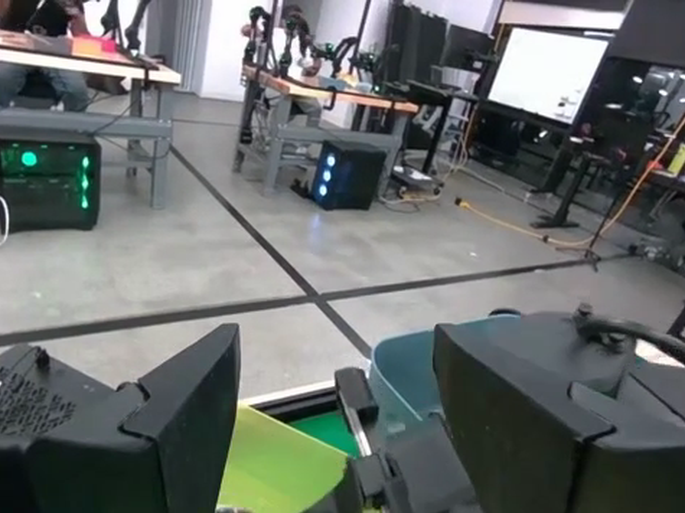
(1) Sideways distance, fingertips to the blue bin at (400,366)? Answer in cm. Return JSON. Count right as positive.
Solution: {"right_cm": 9.5}
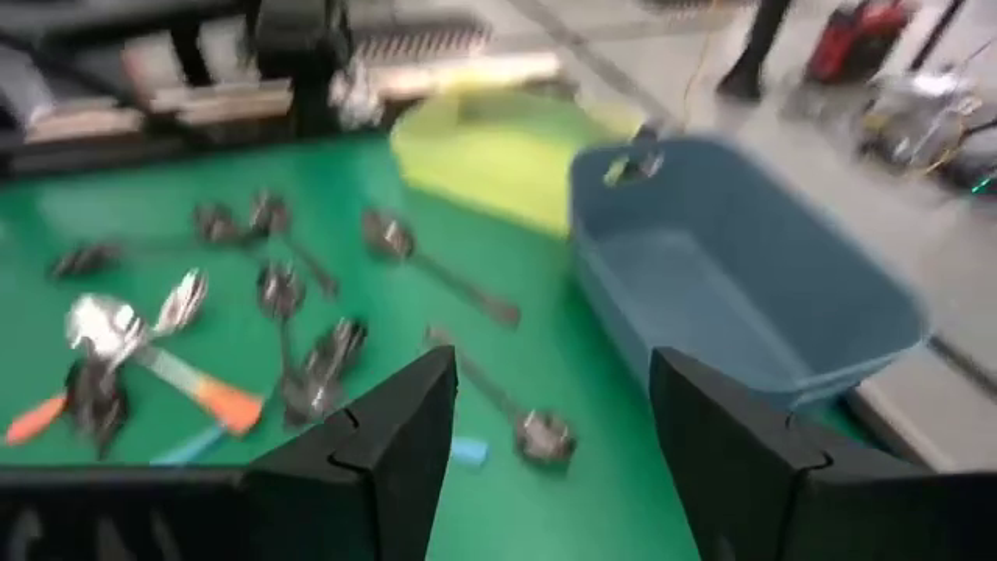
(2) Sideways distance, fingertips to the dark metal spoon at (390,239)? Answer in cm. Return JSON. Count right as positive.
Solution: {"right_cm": -12.9}
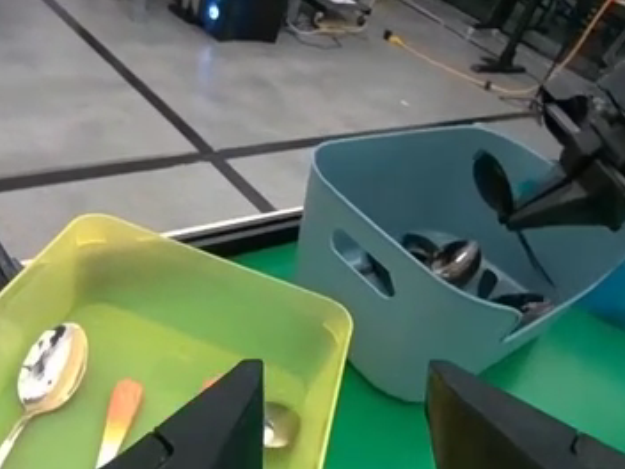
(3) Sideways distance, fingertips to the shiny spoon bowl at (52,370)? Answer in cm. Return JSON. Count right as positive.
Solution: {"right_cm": -14.8}
